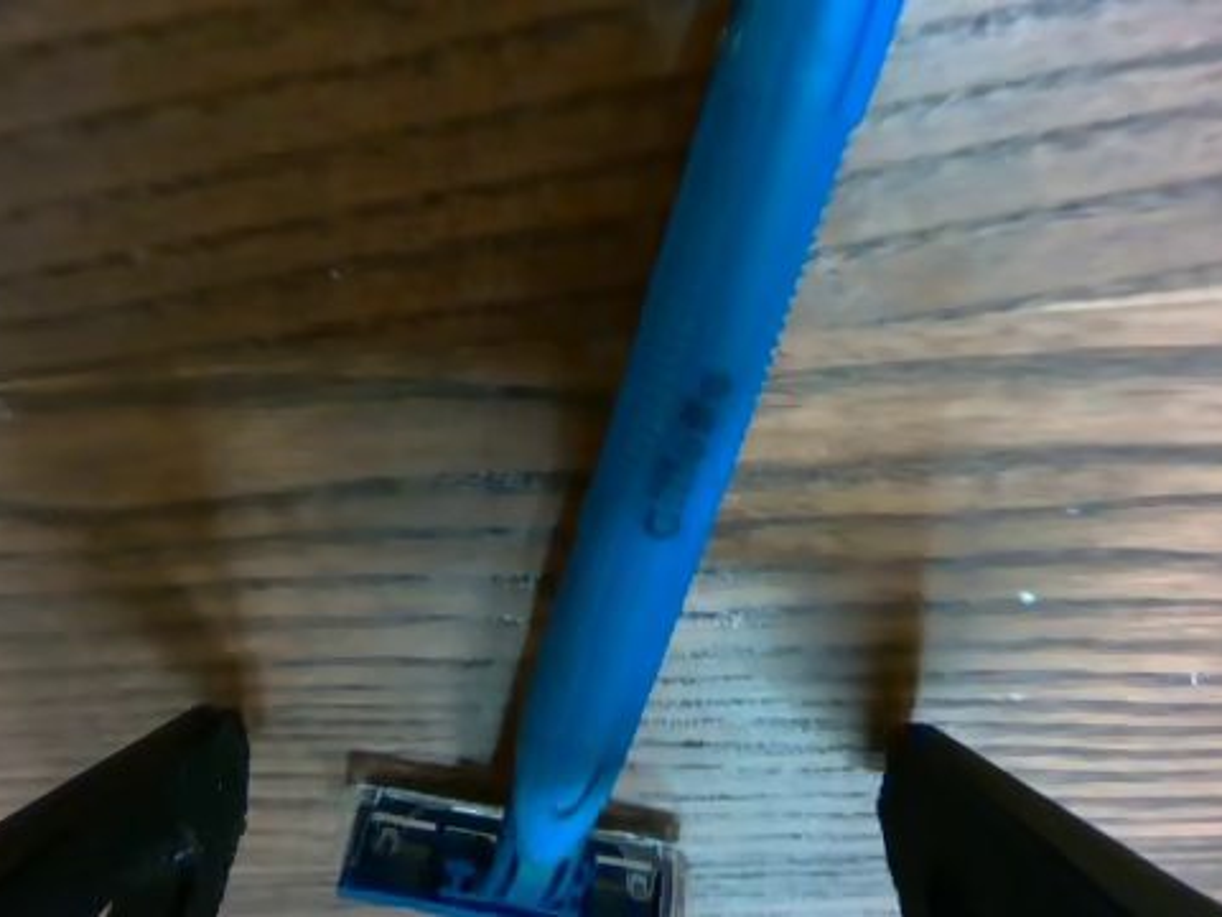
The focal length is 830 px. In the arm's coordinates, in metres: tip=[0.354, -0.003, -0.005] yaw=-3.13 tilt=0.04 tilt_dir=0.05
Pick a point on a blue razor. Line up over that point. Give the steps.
Blue razor: pixel (673, 485)
Spot straight below the gripper: (552, 753)
Offset right in the picture: about 0.011 m
Offset up in the picture: about 0.038 m
Picture right, in the arm's axes = (cos(yaw), sin(yaw)) = (cos(-3.13), sin(-3.13)) = (-1.000, -0.012)
Picture up, in the arm's axes = (-sin(yaw), cos(yaw)) = (0.012, -1.000)
Move = offset right * picture right + offset up * picture up = 0.011 * (-1.000, -0.012) + 0.038 * (0.012, -1.000) = (-0.011, -0.038) m
Goal = tip + move = (0.354, -0.003) + (-0.011, -0.038) = (0.343, -0.041) m
Length of the move = sqrt((-0.011)^2 + (-0.038)^2) = 0.040 m
Lined up already (within 0.02 m)? 0.040 >= 0.02, so no
